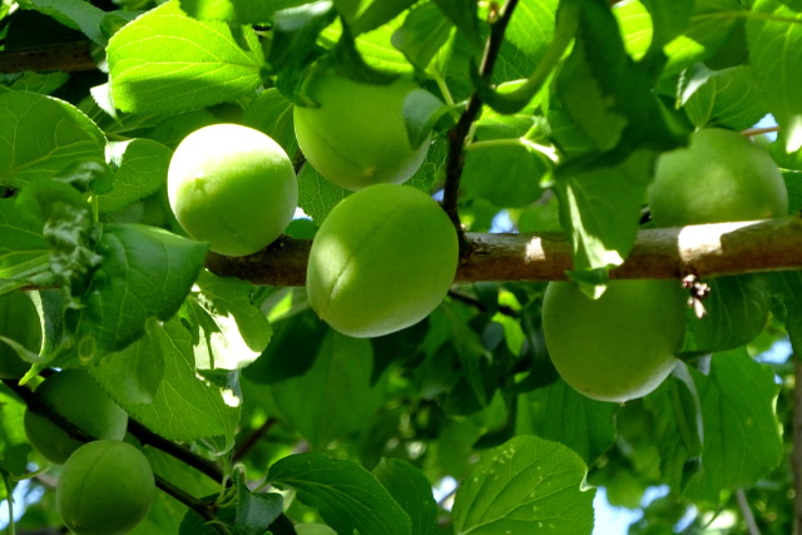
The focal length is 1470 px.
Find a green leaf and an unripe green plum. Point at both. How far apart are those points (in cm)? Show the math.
Green leaf: pixel (736, 425), depth ≈ 48.1 cm
Unripe green plum: pixel (381, 261), depth ≈ 34.3 cm
Difference across the image ≈ 12.6 cm
Depth difference = 48.1 − 34.3 = 13.8 cm
Total distance = √(difference across the image² + depth difference²) = √(12.6² + 13.8²) = 18.7 cm
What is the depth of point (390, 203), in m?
0.347
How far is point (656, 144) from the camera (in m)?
0.300
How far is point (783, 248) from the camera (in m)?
0.339
